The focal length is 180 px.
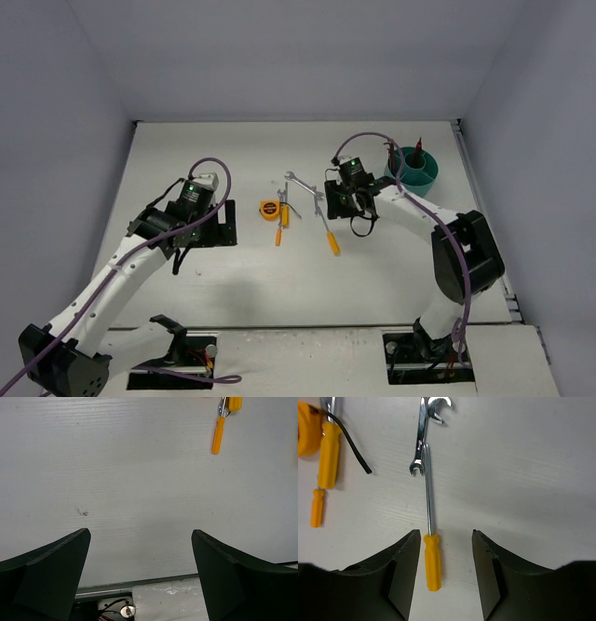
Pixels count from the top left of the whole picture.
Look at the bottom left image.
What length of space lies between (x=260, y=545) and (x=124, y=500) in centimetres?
27.3

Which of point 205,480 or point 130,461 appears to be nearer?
point 130,461

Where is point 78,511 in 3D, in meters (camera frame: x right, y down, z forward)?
(-0.106, -0.001, 0.283)

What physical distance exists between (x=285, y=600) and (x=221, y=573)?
0.038 m

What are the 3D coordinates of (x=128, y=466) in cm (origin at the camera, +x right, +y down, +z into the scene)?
(-2.7, -6.8, 27.2)

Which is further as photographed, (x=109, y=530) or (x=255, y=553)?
(x=255, y=553)

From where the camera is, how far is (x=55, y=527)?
11.24 inches

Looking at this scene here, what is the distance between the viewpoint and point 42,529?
0.284 m

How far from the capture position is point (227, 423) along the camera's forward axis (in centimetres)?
27.1

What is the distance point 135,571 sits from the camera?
1.080 feet

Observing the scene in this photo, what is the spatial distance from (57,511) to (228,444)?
28.5cm

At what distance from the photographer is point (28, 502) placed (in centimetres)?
26.9

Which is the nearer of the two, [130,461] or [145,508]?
[130,461]

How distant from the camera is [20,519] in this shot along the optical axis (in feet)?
0.901

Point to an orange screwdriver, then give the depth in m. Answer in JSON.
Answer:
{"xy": [218, 436], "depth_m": 0.268}

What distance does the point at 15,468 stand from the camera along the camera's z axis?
0.829 ft

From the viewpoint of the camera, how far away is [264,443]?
288 millimetres

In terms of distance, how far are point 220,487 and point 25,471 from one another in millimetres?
299
